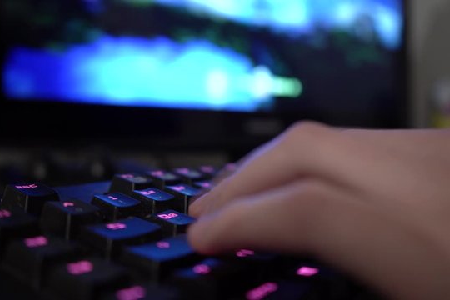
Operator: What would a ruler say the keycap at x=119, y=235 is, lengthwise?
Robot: 1.0in
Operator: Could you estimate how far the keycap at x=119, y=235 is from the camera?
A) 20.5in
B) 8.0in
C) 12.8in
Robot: B
